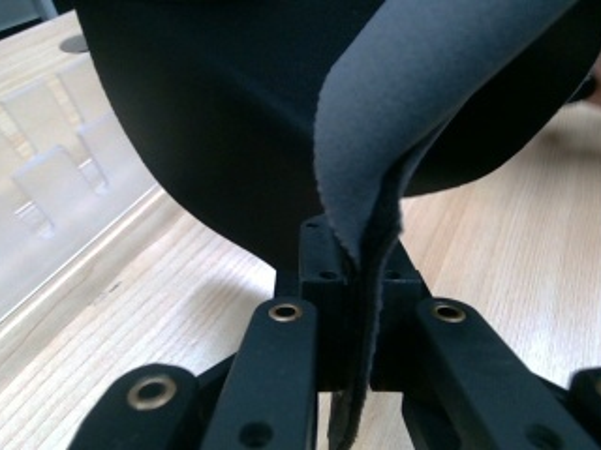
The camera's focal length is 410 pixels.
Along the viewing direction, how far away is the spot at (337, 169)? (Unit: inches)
2.5 in

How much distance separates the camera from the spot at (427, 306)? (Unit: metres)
0.077 m

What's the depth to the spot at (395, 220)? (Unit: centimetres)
6.4 cm

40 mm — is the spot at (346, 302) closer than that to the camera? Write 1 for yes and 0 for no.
0

